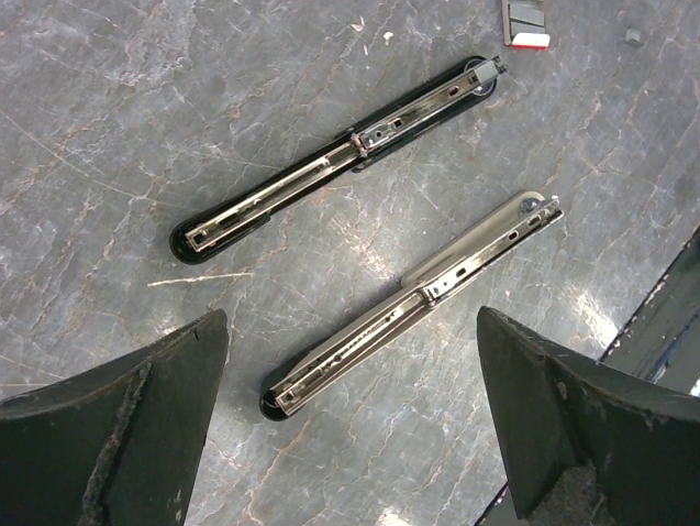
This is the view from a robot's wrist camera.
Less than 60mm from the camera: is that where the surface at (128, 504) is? no
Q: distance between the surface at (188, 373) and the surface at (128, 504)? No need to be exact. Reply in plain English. 35mm or so.
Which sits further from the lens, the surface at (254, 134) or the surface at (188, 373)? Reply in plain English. The surface at (254, 134) lies farther out.
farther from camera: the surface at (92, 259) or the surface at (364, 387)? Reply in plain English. That's the surface at (364, 387).
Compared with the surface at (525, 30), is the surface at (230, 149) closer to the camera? yes
